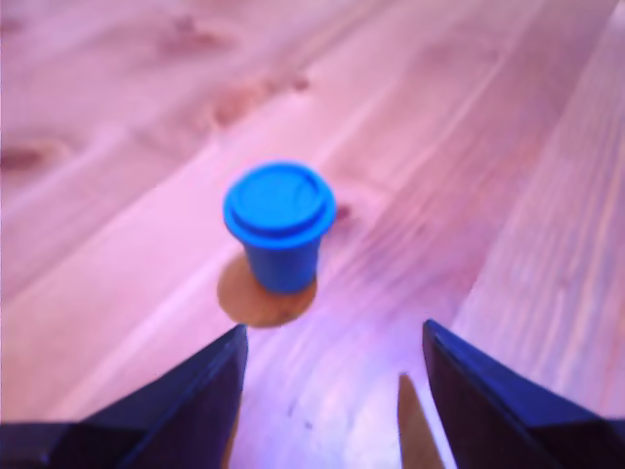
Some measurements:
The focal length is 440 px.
(1) From the surface at <292, 196>, how far is the surface at <98, 139>?
Solution: roughly 13 centimetres
(2) Tell me how far into the scene the surface at <98, 139> sits, measured from the camera.
Solution: roughly 22 centimetres
(3) The surface at <91, 302> and the surface at <157, 214>: which of them is farther from the lens?
Solution: the surface at <157, 214>
(4) Which one's further back, the surface at <232, 364> or the surface at <28, 179>?
Solution: the surface at <28, 179>
(5) Straight-line distance, the surface at <232, 364> to the surface at <137, 313>?
Solution: roughly 6 centimetres
(6) What's the depth of the surface at <292, 196> in this frame?
Solution: roughly 14 centimetres
